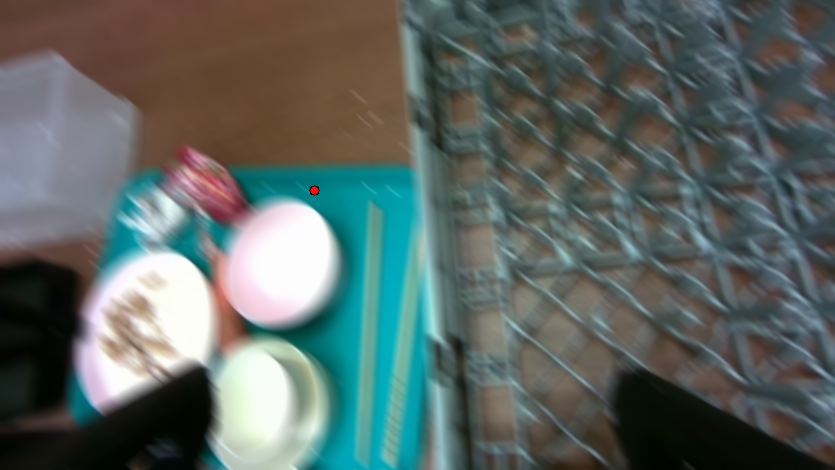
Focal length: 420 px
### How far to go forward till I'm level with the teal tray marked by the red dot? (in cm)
36.6cm

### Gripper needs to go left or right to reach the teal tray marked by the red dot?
Left

